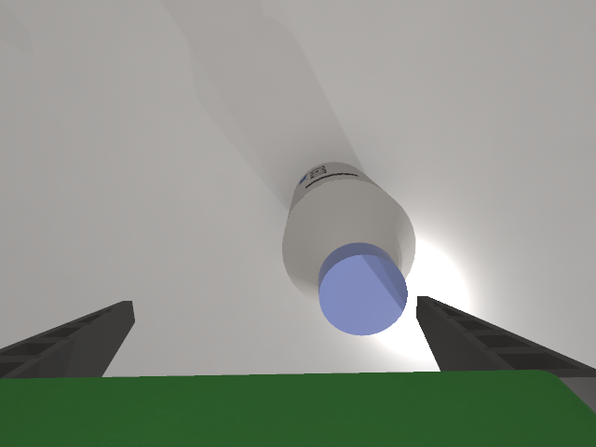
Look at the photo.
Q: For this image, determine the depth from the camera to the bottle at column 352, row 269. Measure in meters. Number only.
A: 0.120
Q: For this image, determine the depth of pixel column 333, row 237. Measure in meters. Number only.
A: 0.141
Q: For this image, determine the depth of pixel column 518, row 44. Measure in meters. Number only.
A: 0.243
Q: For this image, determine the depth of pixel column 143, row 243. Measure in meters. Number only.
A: 0.288
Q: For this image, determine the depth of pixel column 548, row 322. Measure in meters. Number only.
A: 0.294
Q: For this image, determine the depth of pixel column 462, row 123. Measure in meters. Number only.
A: 0.257
